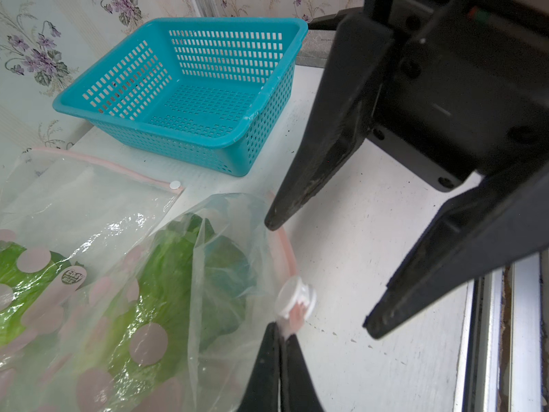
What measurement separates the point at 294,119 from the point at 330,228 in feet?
0.679

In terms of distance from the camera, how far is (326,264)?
0.273 m

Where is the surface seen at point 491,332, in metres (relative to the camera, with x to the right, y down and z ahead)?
(0.207, 0.112, 0.215)

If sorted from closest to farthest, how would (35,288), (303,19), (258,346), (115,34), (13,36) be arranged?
1. (258,346)
2. (35,288)
3. (13,36)
4. (115,34)
5. (303,19)

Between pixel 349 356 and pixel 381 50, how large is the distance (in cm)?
24.3

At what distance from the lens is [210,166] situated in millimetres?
359

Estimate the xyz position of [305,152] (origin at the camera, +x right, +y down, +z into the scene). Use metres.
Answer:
(0.013, -0.021, 0.096)

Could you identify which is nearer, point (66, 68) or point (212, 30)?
point (212, 30)

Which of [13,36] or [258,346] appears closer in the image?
[258,346]

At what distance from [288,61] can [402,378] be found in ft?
1.170

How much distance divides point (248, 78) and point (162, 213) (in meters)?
0.295

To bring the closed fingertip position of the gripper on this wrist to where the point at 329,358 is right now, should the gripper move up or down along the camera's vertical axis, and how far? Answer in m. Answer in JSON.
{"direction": "down", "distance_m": 0.092}

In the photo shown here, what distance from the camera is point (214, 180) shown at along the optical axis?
0.368 metres

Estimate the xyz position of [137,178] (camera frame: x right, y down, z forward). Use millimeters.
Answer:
(-212, -40, 364)

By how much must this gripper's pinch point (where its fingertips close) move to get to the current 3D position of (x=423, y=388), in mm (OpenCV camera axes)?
(131, 104, 109)

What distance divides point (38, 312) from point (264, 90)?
33.5 centimetres

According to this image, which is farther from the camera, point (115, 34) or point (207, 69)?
point (115, 34)

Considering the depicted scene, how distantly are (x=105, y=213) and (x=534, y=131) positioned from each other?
46.7 centimetres

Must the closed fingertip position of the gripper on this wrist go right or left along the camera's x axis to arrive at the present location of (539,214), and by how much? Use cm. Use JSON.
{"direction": "right", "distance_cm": 6.8}

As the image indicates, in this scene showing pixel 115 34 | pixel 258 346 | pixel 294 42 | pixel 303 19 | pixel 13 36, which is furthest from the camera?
pixel 303 19

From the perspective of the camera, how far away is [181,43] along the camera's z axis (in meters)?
0.475

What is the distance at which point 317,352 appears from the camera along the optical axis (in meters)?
0.233

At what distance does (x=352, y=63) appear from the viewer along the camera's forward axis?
0.265ft

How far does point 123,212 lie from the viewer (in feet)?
1.206

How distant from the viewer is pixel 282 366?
72 millimetres

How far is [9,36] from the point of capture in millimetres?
407

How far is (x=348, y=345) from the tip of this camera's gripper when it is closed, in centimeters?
17.3
